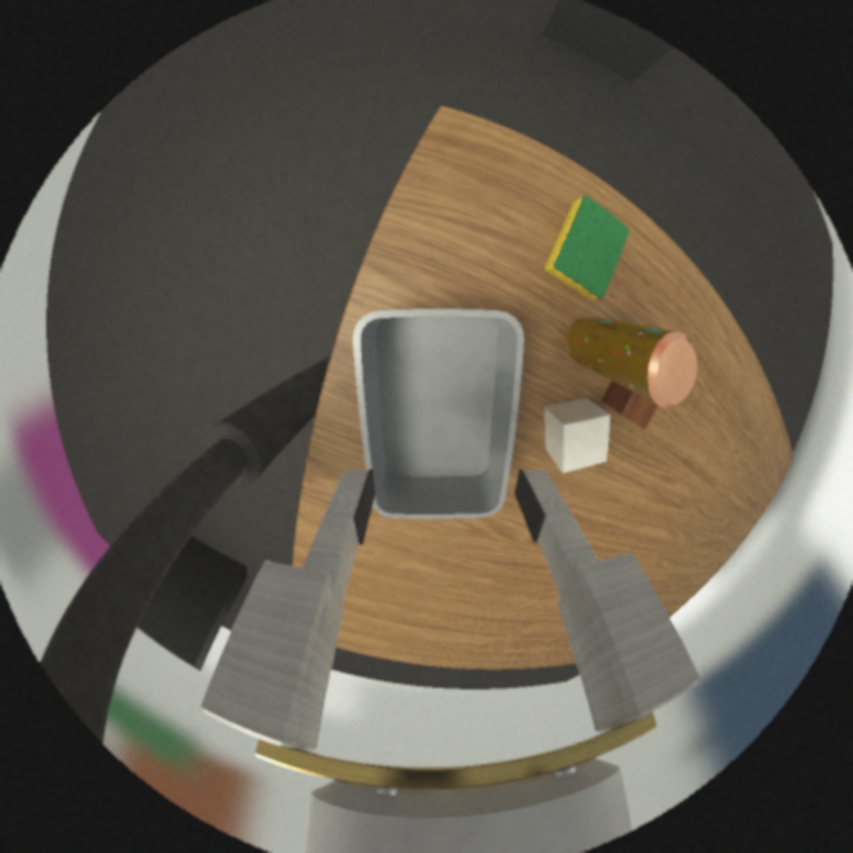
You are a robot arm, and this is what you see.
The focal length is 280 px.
Query: Distance and direction, both horizontal and vertical, from the gripper's aim to the surface at x=588, y=293? Use centimetres.
Result: 14.4 cm right, then 11.0 cm up
Query: how should the end effector move to reach the cube @ x=629, y=404, relative to itself
Use centimetres.
Result: 19.4 cm right, then 0.8 cm up, then 10.6 cm forward
Query: Check whether the cube @ x=576, y=434 lies right of the TCP. Answer yes or no.
Result: Yes
Query: How much reach is still needed along the approach axis to get level with the can? Use centimetres.
Result: ~3.8 cm
Query: Need the left-right offset of the can wrt the fingertips. Use centimetres.
Result: 12.9 cm right
Query: What is the forward (approach-axis) distance from the jaw tips to the bin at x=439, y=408? Use centimetres.
Result: ~15.1 cm
